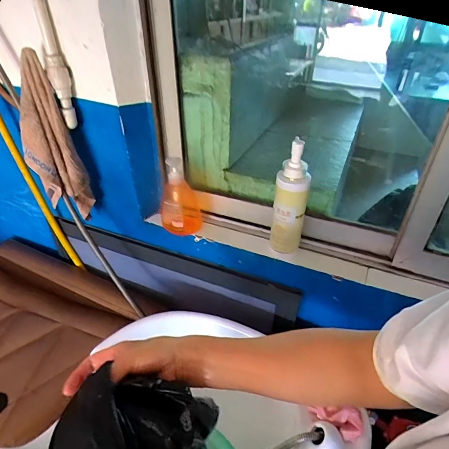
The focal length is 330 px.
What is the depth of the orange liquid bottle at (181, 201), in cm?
72.8
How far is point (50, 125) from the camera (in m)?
0.649
